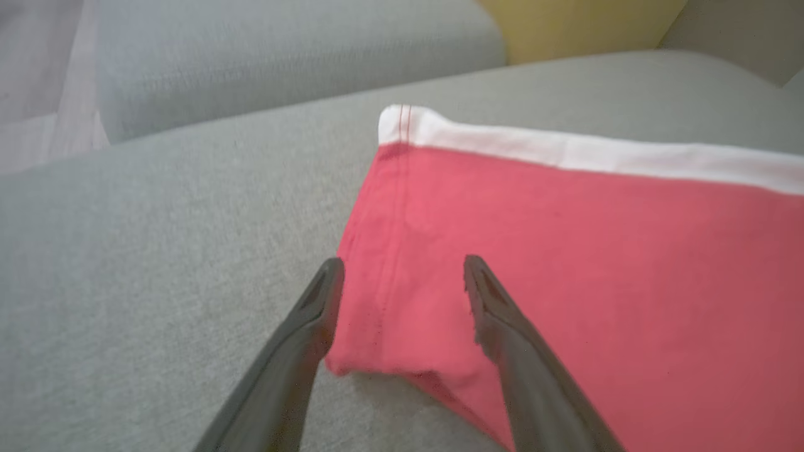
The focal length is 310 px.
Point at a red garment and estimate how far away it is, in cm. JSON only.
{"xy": [646, 264], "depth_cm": 13.8}
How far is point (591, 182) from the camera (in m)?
0.168
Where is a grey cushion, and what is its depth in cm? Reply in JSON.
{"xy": [205, 60], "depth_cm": 31.3}
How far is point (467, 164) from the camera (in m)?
0.176
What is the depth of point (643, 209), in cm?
15.7
